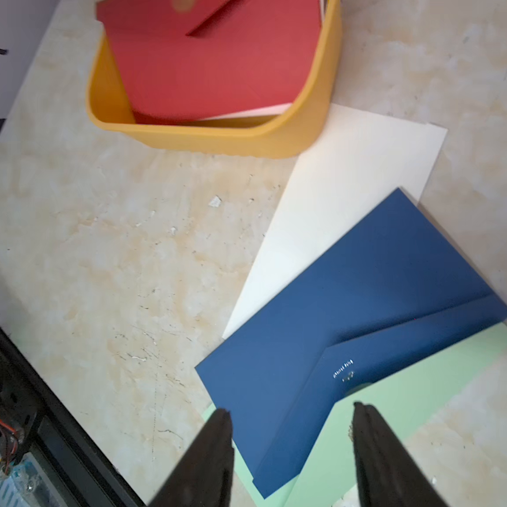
After a 300 mm push forward along its pointing axis, is the end effector still shy of the navy envelope at <392, 274>? Nope
Across and up/down, how far is the red envelope at <213, 61> from where the TCP is pointing, in mm? Leave out the unit. Positive means right and down. -72, -112
The navy envelope at <392, 274> right of the gripper? Yep
Suppose you drive the end effector forward by 200 mm. Would you still come up short of the pale green envelope at <410, 393>? Nope
Teleop check — nudging the hand 350 mm forward, would it still be short of the red envelope at <213, 61>? Nope
hmm, the pale green envelope at <410, 393>... left of my hand or right? right
